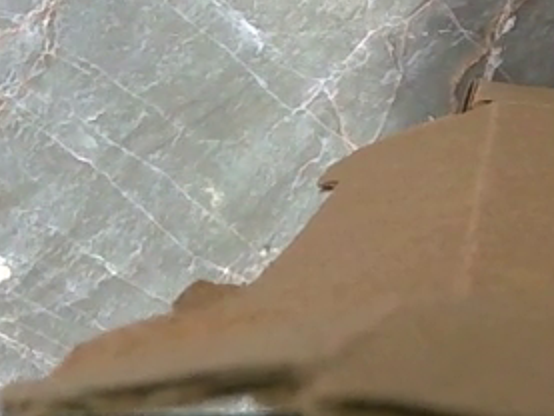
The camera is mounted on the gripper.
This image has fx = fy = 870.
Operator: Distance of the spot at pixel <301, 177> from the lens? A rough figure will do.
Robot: Approximately 0.17 metres.
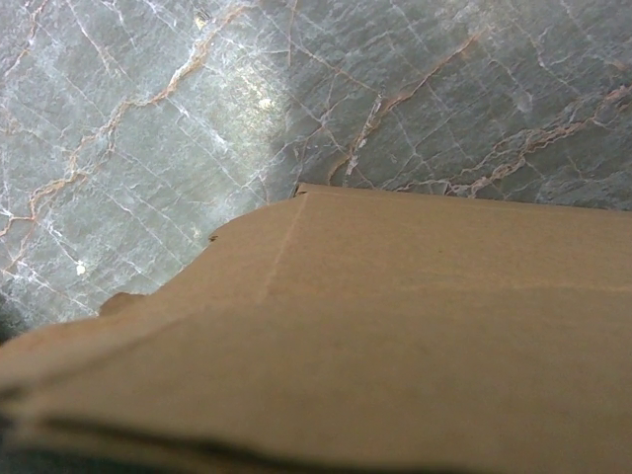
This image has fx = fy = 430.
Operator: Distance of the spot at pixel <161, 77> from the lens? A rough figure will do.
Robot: Approximately 0.13 metres.
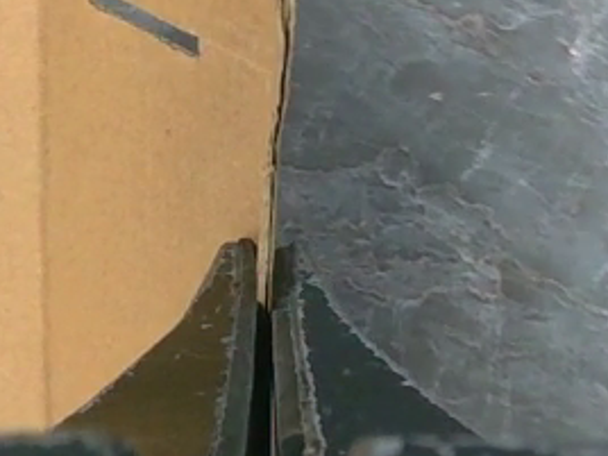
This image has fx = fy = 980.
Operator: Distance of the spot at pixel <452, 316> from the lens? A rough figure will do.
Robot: Approximately 0.25 metres.
